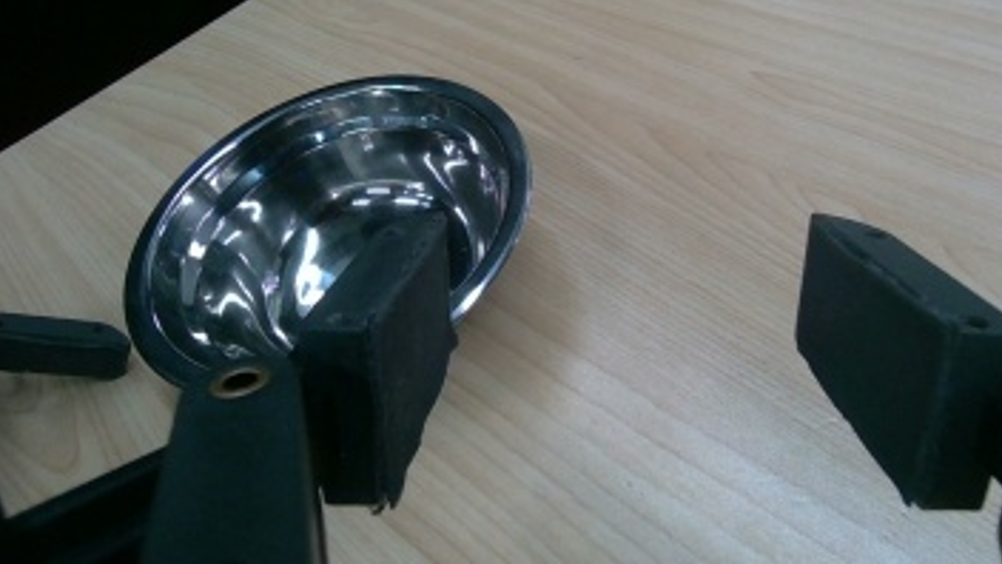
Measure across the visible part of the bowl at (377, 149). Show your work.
Actual size ≈ 13.3 cm
Edges: (128, 264), (527, 172)
Size in the image = √((527 − 128)² + (264 − 172)²) = 409 px
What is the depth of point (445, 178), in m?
0.241
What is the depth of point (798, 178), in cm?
24.4
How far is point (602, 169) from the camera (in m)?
0.261
